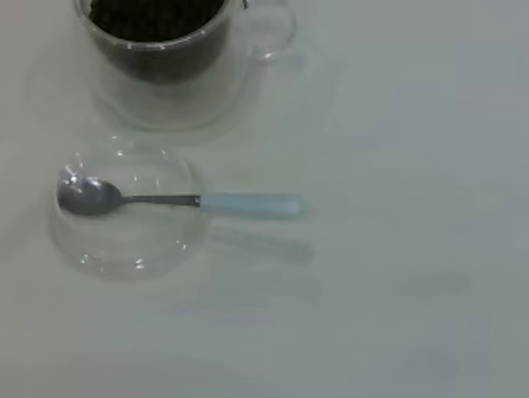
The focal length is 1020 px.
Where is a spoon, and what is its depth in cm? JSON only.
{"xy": [81, 194], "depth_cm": 56.7}
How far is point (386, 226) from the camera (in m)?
0.564
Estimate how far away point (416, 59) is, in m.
0.631
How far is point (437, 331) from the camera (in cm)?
52.9
